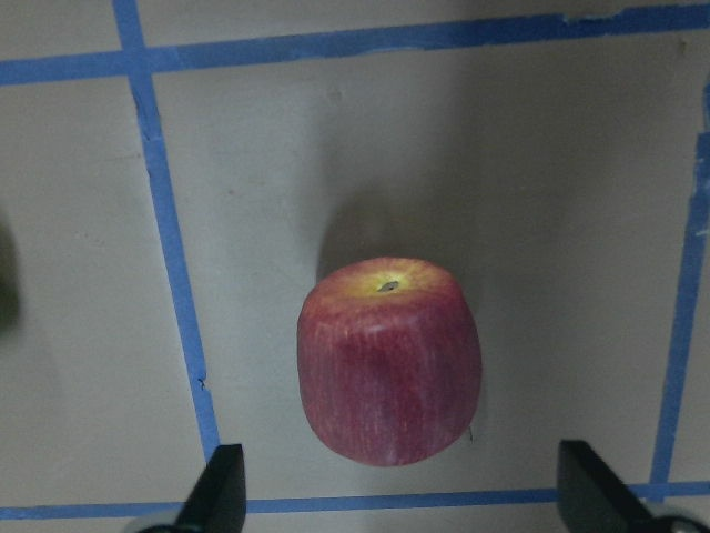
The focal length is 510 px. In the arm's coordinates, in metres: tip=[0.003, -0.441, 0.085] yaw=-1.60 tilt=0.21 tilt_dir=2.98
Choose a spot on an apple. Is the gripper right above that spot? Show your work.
Apple: at (391, 350)
Going straight down, the gripper lands at: (394, 407)
Offset right in the picture ~ -0.002 m
Offset up in the picture ~ 0.021 m
Picture right, in the arm's axes = (cos(yaw), sin(yaw)) = (cos(-1.60), sin(-1.60)) = (-0.029, -1.000)
Picture up, in the arm's axes = (-sin(yaw), cos(yaw)) = (1.000, -0.029)
Move = offset right * picture right + offset up * picture up = -0.002 * (-0.029, -1.000) + 0.021 * (1.000, -0.029) = (0.021, 0.001) m
Goal = tip + move = (0.003, -0.441) + (0.021, 0.001) = (0.024, -0.440) m
Length of the move = sqrt(0.021**2 + 0.001**2) = 0.021 m
Lined up (within 0.02 m)? 0.021 >= 0.02, so no
